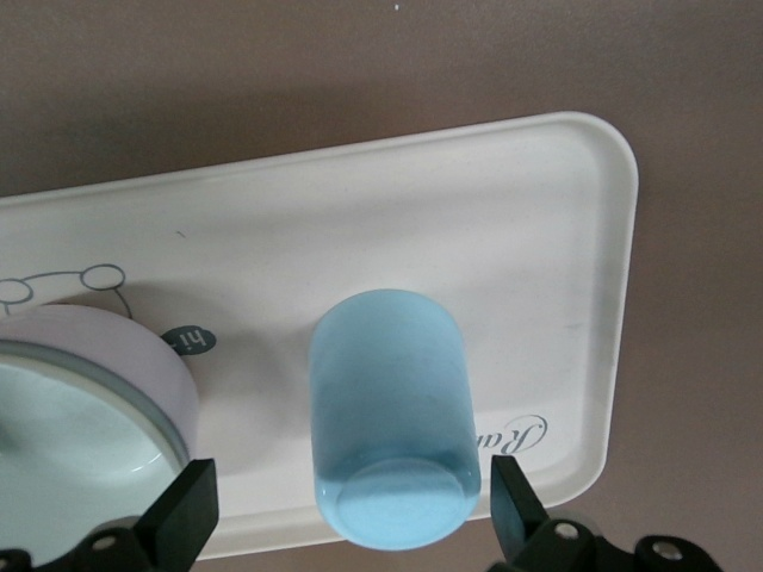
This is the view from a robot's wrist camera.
To line up with the gripper, the pale bowl @ [84, 417] should be shifted sideways, as seen in the image, to the right.
For the cup @ [394, 417] to get to the pale bowl @ [84, 417], it must be dragged across the image to the left.
